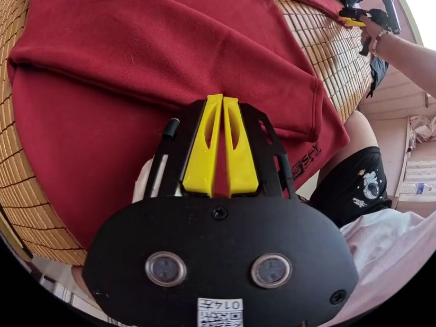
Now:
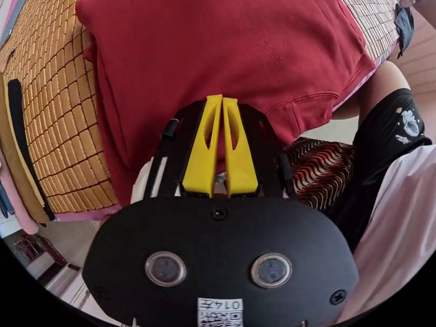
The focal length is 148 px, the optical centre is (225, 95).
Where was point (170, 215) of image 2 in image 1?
on the gripper
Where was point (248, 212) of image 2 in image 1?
on the gripper
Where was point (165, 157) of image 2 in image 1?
on the gripper
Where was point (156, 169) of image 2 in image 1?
on the gripper
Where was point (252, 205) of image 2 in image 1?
on the gripper
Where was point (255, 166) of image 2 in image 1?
on the gripper
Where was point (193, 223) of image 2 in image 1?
on the gripper
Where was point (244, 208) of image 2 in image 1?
on the gripper
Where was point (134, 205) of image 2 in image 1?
on the gripper
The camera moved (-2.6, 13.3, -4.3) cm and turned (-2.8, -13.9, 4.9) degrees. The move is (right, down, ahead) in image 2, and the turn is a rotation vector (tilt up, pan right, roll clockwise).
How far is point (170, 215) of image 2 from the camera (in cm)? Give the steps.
Same point in image 1: it moves with the camera, so can't triangulate
Depth ≈ 4.3 cm
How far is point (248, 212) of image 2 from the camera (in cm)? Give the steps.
Same point in image 1: it moves with the camera, so can't triangulate
Depth ≈ 4.5 cm
